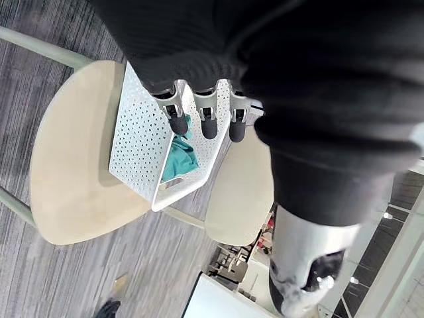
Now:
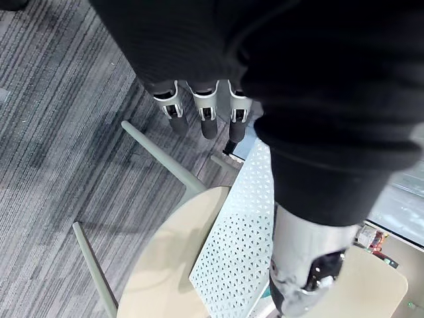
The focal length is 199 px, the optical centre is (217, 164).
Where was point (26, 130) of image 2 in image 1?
out of view
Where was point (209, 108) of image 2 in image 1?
on the gripper
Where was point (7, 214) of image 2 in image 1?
out of view
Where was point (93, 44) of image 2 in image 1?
out of view
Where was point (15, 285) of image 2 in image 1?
out of view
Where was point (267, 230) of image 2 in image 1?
hidden
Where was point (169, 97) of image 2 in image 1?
on the gripper
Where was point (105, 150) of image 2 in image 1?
out of view
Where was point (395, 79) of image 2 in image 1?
on the gripper
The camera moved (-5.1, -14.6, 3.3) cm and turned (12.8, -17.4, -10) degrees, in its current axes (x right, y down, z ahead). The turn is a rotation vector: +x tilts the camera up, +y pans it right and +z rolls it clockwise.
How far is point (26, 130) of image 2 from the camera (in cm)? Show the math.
Match in image 1: out of view, so can't triangulate
Depth ~ 48.7 cm
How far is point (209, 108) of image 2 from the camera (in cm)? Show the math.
Match in image 1: it moves with the camera, so can't triangulate
Depth ~ 14.2 cm
